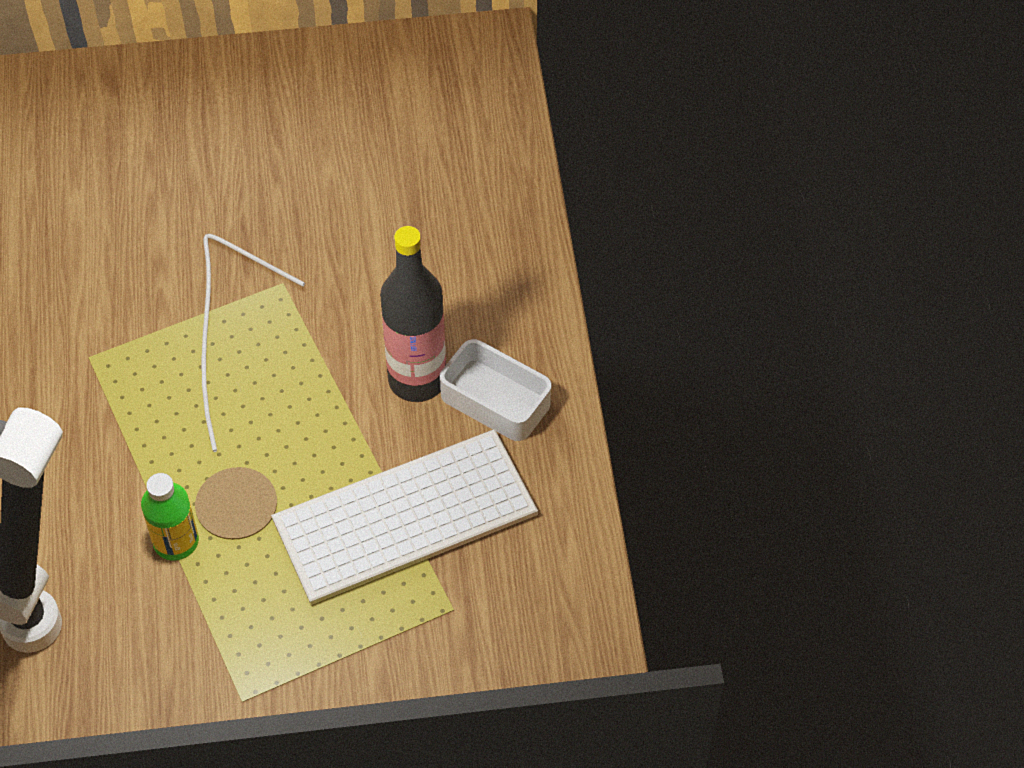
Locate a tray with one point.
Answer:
[495, 390]

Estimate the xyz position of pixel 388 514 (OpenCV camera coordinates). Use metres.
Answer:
(-0.152, 0.160, 2.457)

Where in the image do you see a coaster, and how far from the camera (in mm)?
[236,503], 2480 mm

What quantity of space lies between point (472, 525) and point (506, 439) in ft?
0.465

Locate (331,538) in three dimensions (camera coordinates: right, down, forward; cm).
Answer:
(-22.0, 18.8, 243.8)

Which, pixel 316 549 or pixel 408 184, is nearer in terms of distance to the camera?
pixel 316 549

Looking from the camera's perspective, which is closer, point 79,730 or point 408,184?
point 79,730

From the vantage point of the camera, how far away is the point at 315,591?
240.2 centimetres

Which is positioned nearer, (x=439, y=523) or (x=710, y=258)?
(x=439, y=523)

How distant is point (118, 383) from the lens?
258.1 centimetres

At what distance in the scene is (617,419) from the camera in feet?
11.955

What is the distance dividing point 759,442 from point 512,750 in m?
1.747

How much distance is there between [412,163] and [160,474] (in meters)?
0.659

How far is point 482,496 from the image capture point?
2.471 metres

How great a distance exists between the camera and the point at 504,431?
2.532 meters

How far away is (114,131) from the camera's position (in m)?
2.814

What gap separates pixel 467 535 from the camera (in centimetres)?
244.4

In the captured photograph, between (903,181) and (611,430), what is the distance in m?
0.827

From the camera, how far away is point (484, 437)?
2.521 metres
